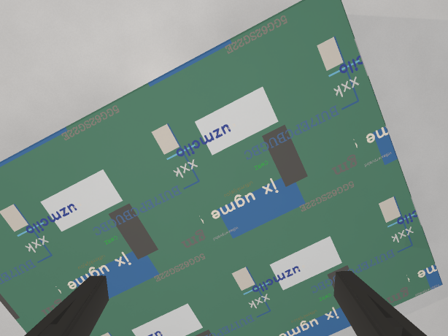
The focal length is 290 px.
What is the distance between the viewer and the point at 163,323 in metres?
0.157

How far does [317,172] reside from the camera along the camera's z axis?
142 mm

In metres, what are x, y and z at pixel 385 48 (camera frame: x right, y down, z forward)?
(0.096, -0.071, 0.171)

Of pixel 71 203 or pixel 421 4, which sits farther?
pixel 421 4

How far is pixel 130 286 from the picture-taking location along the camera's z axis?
0.495ft

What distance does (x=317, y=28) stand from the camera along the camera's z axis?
0.126 m

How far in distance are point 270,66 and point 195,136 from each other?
0.046m

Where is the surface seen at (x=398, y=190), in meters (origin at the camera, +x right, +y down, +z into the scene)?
(0.089, 0.012, 0.146)

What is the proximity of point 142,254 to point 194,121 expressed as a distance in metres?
0.073

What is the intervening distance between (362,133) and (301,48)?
50 mm

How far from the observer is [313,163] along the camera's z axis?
0.140 m

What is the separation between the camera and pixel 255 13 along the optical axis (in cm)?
16.3

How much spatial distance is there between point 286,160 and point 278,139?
0.035 feet

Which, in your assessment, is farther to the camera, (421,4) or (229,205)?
(421,4)

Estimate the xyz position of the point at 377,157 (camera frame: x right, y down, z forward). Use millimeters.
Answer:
(75, -5, 141)

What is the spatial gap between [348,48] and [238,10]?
6.8 centimetres

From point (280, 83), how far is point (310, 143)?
0.105 feet

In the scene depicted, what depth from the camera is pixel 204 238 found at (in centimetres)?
14.7

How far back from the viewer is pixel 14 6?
0.155 m

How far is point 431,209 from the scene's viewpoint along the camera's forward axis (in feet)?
0.647
